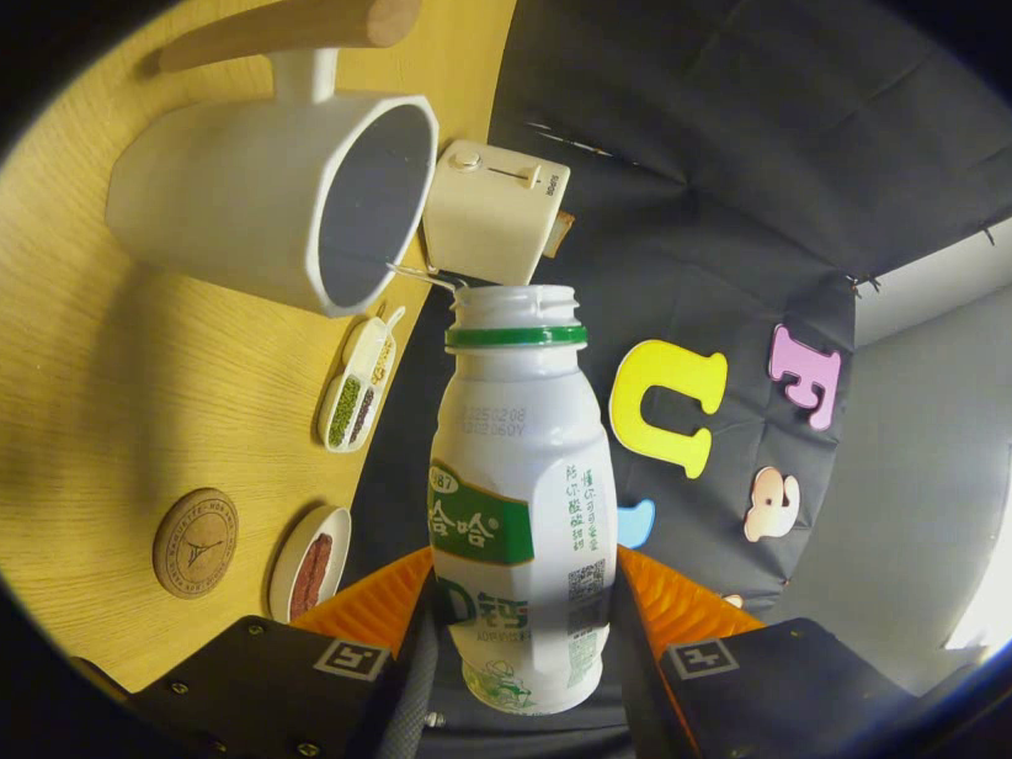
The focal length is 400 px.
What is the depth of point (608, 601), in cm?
11.4
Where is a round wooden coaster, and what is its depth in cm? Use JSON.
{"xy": [203, 518], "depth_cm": 19.8}
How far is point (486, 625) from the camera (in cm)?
10.1
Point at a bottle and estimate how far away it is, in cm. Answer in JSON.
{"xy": [520, 493], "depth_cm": 9.4}
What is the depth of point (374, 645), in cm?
7.5
